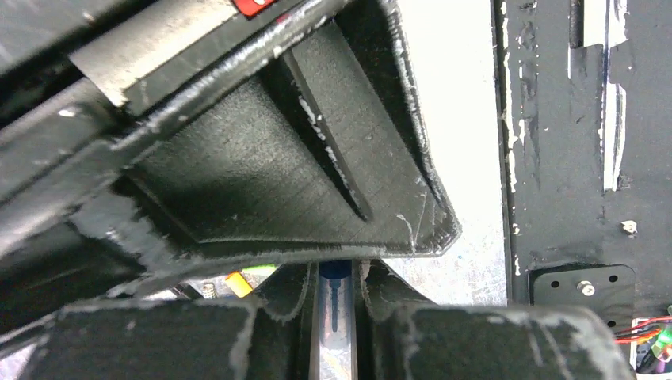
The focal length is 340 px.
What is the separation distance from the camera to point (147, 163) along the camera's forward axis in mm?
67

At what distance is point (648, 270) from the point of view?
250 millimetres

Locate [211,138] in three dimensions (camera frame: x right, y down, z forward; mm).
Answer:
(-27, -11, 70)

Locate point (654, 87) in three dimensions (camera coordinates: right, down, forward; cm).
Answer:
(19.9, -6.6, 21.6)

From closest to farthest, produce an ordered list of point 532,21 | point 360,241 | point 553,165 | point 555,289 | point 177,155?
1. point 177,155
2. point 360,241
3. point 532,21
4. point 553,165
5. point 555,289

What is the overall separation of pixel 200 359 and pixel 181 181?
4.6cm

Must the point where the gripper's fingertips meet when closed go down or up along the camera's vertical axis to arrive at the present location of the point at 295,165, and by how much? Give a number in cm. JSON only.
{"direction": "up", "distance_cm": 2.4}

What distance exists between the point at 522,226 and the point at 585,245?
0.05 m

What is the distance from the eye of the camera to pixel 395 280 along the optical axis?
0.09 meters

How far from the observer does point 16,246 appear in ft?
0.17

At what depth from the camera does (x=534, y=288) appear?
0.26 meters

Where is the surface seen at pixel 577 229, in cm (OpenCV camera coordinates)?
(17.3, 2.8, 24.9)

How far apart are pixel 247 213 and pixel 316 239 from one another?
1.9 cm

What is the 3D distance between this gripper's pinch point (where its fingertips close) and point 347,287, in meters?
0.06

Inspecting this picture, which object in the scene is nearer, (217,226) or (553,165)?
(217,226)

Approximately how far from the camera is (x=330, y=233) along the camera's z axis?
88 millimetres

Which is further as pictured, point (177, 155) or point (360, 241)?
point (360, 241)

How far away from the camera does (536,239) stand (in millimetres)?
255

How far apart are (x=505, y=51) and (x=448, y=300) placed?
191mm

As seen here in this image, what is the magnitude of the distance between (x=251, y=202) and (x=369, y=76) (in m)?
0.04

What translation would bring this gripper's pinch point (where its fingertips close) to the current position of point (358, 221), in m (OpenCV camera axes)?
(0.007, -0.011, -0.058)

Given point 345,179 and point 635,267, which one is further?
point 635,267

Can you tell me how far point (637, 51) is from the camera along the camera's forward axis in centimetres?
21.1

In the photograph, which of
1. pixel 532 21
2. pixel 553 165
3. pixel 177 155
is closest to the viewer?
pixel 177 155

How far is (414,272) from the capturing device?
275mm

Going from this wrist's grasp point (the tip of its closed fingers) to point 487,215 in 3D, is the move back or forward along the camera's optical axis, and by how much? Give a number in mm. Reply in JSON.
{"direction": "forward", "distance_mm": 106}

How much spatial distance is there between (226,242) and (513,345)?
5.9cm
